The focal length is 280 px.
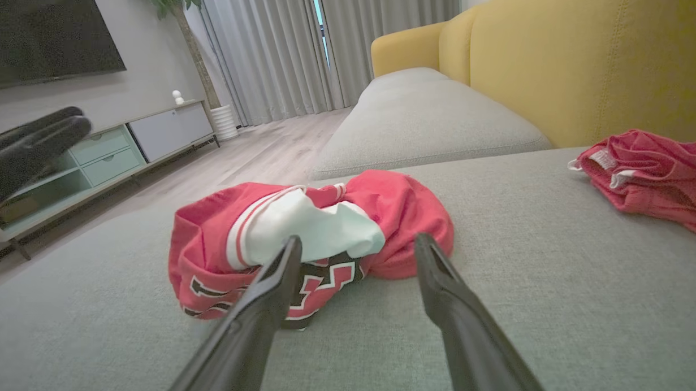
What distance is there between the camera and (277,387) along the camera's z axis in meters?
0.168

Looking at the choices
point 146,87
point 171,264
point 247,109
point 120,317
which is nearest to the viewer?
point 171,264

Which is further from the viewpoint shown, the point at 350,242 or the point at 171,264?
the point at 171,264

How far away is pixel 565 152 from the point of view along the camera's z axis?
40.6 cm

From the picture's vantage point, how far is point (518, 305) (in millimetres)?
180

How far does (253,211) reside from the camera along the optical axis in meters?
0.177

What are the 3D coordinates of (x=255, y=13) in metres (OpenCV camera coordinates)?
(-1.080, -2.115, 3.415)

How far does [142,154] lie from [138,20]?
1447mm

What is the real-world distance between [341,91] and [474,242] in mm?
3646

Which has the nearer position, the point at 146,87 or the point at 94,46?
the point at 94,46

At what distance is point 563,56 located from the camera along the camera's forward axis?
55.9 centimetres

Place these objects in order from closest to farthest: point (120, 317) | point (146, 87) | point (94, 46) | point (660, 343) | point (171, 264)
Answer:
point (660, 343) < point (171, 264) < point (120, 317) < point (94, 46) < point (146, 87)

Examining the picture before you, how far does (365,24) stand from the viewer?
3279mm

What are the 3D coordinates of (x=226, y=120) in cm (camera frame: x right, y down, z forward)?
(-138.1, -85.3, 326.9)

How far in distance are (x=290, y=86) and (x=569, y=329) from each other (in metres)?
3.934

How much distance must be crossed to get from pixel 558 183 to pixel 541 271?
0.507ft

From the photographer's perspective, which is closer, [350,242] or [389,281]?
[350,242]

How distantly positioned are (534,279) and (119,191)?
2.856m

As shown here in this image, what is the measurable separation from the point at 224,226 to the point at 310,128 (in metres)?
2.858

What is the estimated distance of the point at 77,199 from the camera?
1.687 metres

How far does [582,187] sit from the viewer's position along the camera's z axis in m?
0.288

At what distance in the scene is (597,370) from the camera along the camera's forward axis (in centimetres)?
13.7

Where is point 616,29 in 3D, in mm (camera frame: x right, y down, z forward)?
(427, -266, 433)
